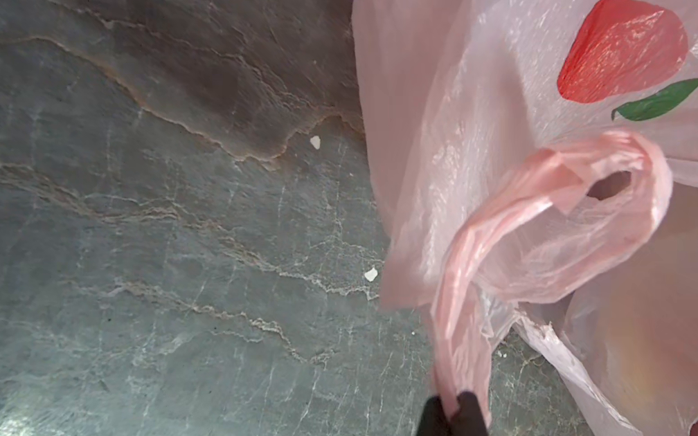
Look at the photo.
From the lens, the spot at (31, 310) is about 193 mm away.
The distance between the lens and the spot at (695, 162) is 176 mm.
Along the camera's viewing axis, the spot at (32, 187) is 188 mm out.
